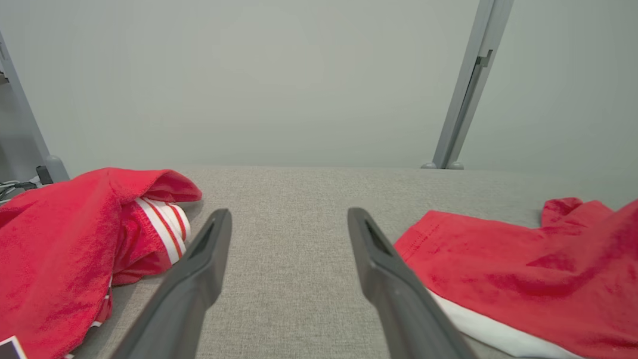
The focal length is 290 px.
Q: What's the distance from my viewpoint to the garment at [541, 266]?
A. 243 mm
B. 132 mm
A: A
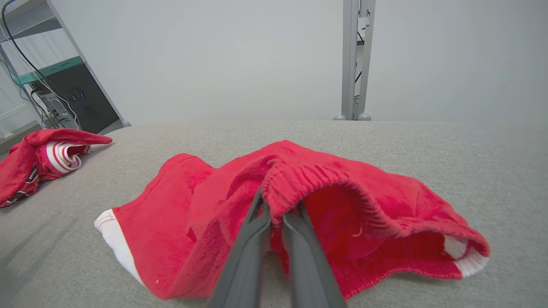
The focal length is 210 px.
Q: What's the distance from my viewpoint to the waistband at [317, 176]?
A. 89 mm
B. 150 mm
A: A
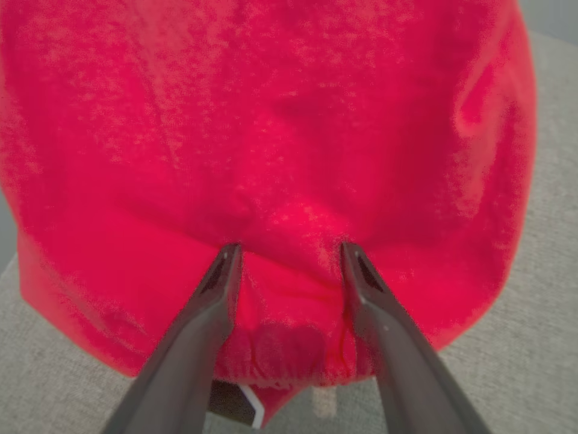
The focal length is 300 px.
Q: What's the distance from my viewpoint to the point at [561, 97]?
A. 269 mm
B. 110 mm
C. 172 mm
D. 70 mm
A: C
